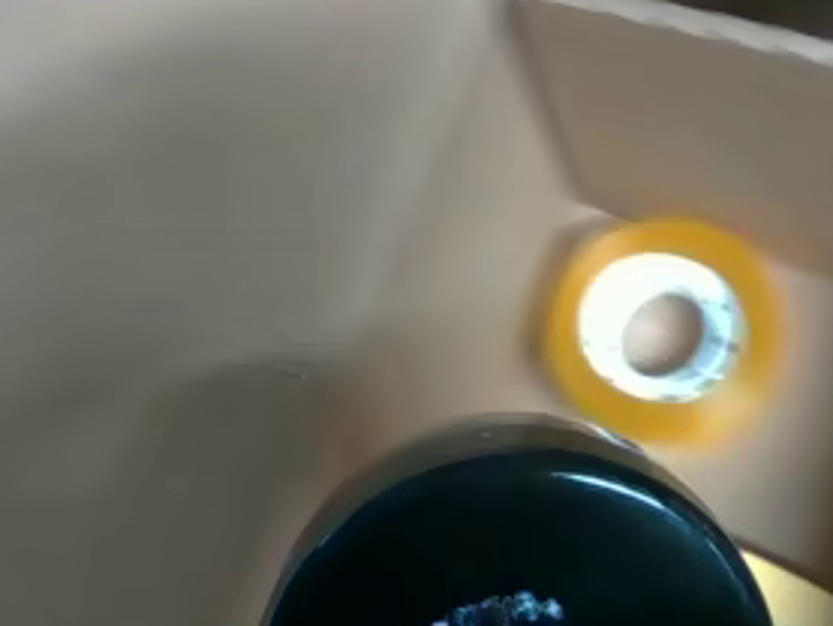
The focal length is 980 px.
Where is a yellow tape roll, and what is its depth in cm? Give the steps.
Location: (663, 257)
Endpoints: (546, 322), (780, 337)
Size in pixels = sqrt((780 - 546)^2 + (337 - 322)^2) = 234 px
True size: about 5.8 cm
Distance = focal length * true size / size in pixels = 980 * 5.8 / 234 = 24.3 cm
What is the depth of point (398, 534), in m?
0.083
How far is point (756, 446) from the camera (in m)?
0.239
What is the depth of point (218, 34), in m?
0.176
